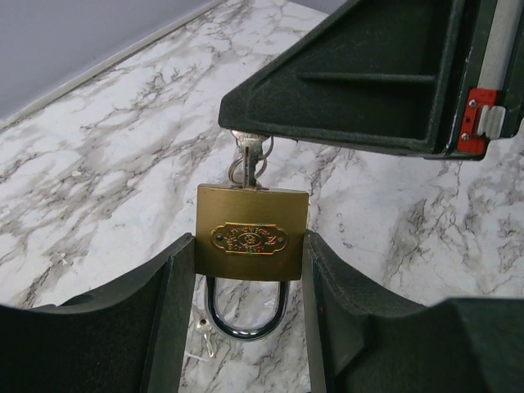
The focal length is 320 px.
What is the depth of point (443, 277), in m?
0.308
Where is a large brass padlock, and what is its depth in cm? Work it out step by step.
Location: (250, 227)
Edges: (195, 230), (303, 236)
Size in the image = √((303 - 195)² + (236 - 230)²) = 108 px
Physical size ≈ 4.6 cm
Distance = focal length × physical size / size in the image = 320 × 4.6 / 108 = 13.6 cm
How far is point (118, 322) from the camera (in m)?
0.062
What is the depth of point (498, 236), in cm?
33.1
